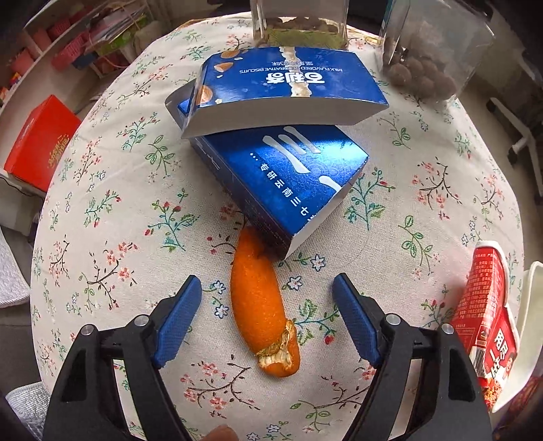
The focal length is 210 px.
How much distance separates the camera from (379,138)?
0.132m

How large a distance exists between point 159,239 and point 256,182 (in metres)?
0.083

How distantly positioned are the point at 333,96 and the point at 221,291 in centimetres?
11.9

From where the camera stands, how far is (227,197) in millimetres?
130

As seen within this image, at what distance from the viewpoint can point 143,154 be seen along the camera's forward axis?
146 mm

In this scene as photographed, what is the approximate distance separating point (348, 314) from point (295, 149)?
8.2 cm

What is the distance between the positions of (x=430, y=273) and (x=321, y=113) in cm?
12.2

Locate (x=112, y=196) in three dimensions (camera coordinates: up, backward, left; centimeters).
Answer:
(2.4, -14.0, 13.1)

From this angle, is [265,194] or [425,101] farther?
[425,101]

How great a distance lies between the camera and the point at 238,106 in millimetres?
81

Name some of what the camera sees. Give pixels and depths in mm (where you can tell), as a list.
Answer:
- red box (37, 142)
- floral tablecloth (119, 221): 134 mm
- blue box (285, 183): 88 mm
- orange peel (263, 305): 97 mm

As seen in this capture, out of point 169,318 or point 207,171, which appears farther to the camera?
point 207,171

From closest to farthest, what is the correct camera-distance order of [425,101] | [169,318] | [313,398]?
[169,318], [313,398], [425,101]

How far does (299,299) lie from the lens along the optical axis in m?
0.113

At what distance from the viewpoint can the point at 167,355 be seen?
6.3 cm

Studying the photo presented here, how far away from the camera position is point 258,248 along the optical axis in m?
0.109

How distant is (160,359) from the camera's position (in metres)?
0.057

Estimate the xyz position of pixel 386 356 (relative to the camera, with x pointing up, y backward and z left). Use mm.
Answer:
(-45, -53, -41)
